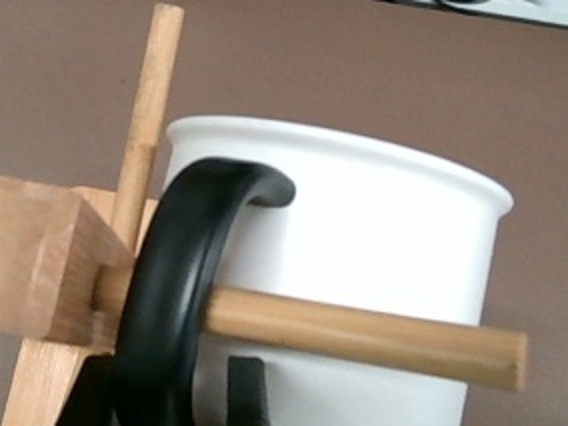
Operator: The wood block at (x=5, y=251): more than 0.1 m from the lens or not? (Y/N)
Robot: Y
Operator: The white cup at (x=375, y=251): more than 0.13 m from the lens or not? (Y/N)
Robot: Y
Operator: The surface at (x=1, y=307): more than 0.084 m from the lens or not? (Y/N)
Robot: Y
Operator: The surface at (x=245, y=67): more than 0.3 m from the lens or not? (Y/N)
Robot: Y
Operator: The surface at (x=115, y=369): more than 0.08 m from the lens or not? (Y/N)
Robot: Y
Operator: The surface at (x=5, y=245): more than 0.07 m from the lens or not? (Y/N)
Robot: Y
